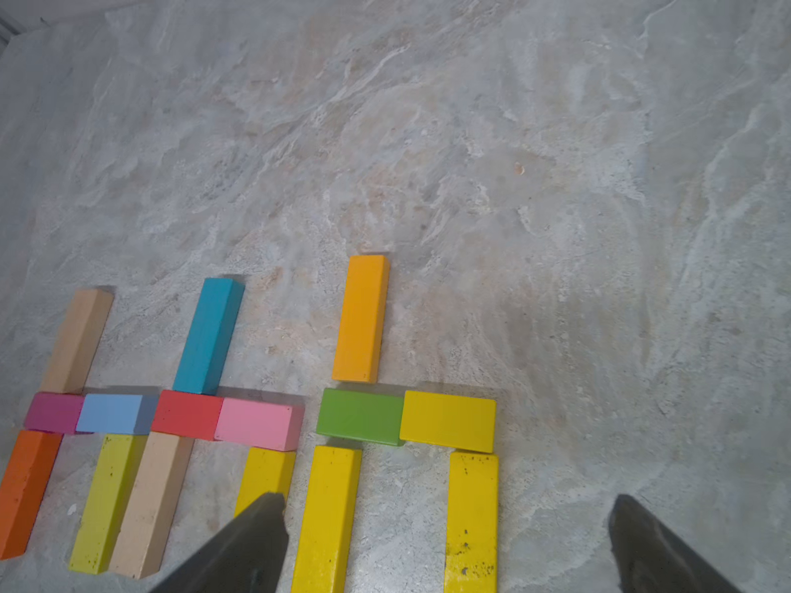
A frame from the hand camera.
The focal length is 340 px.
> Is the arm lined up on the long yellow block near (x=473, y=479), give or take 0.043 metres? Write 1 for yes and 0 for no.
0
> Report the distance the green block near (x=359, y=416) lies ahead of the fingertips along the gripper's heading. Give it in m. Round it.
0.11 metres
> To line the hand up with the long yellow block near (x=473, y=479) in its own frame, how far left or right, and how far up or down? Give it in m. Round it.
0.02 metres right and 0.09 metres down
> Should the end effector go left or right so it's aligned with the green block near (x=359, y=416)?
left
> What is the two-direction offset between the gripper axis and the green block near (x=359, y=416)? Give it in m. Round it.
0.06 metres left and 0.07 metres down
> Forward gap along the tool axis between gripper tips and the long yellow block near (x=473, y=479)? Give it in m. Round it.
0.08 metres
